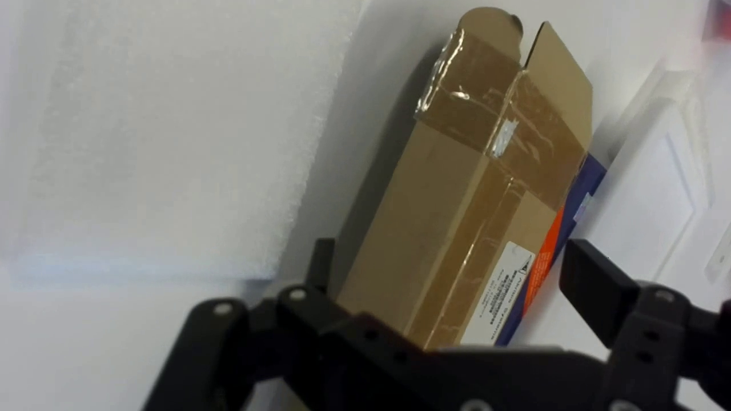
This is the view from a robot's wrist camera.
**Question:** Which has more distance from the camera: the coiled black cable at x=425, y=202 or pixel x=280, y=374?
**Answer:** no coiled black cable in this image

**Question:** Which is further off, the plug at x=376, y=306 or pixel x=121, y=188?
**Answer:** no plug in this image

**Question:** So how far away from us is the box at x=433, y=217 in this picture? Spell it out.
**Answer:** two hundred thirty-three millimetres

